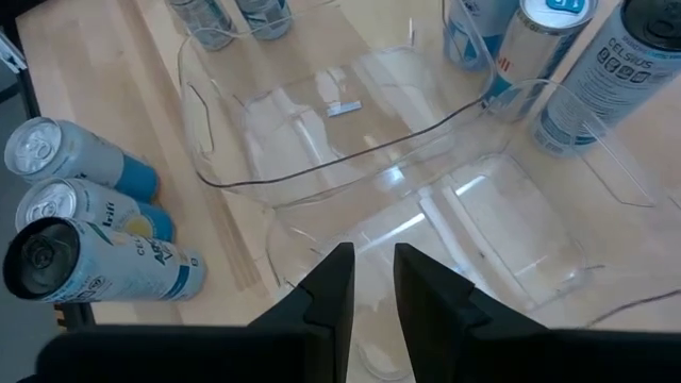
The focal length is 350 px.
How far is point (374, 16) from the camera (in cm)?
42.7
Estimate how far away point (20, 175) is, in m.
0.290
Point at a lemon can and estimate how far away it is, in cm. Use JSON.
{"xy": [60, 197], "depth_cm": 27.6}
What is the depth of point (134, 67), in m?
0.468
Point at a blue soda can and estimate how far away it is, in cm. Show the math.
Pixel: (259, 17)
Endpoints: (246, 20), (291, 20)
Apparent size = 291 - 246 = 45 px
Real size ≈ 5.5 cm
Distance = focal length · real size / apparent size = 350 · 5.5 / 45 = 42.8 cm
